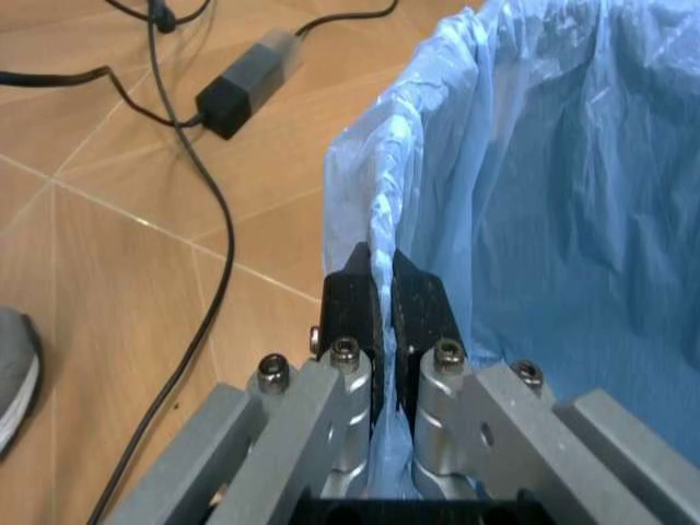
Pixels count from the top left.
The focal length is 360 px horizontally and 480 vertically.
How far away does the black power brick @ (249,82) sit from the point where this was shot? A rough figure will do. Answer: 477 mm
Check: point (574,58) nearer than 80 mm to camera? Answer: Nope
Work out how far point (541,314) is from the camera's viewpoint. A rough figure will do. Answer: 208 mm
